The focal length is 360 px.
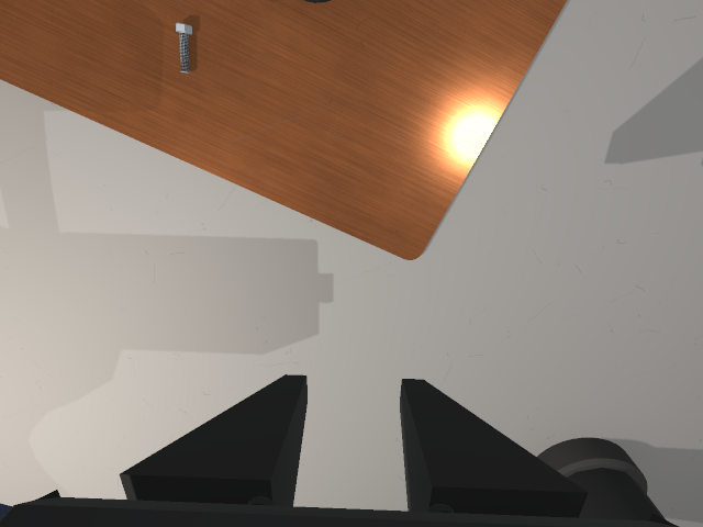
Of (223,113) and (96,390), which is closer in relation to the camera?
(223,113)

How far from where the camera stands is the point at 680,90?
20.3 cm

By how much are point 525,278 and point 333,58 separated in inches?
7.41

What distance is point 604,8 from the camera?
19.0 cm

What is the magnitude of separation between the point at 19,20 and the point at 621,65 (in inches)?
13.21

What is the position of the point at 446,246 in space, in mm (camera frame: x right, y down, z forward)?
(65, -12, 243)

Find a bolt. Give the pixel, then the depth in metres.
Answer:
(183,44), 0.196 metres

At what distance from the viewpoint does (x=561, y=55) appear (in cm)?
19.9

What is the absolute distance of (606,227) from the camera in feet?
0.77

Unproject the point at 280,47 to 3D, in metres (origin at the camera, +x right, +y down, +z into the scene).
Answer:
(-0.039, -0.120, 0.199)

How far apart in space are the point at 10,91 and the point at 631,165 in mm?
379

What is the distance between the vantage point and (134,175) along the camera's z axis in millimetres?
232

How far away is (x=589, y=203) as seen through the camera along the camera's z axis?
229 millimetres

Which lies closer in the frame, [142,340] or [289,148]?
[289,148]

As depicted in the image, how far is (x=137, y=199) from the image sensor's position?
238 millimetres

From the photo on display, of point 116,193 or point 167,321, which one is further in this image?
point 167,321

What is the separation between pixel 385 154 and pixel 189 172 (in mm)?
125

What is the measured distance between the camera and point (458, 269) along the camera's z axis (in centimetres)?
24.9
